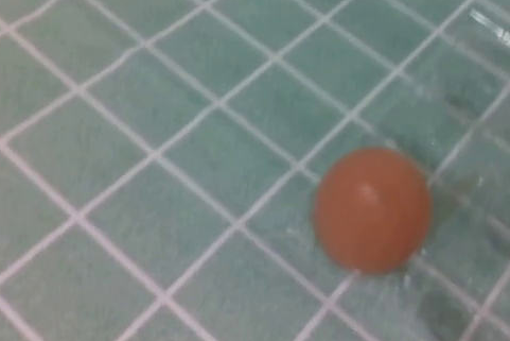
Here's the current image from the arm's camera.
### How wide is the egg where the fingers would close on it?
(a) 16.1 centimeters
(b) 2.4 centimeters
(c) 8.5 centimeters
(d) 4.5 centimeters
d

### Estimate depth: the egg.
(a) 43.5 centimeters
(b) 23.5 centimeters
b

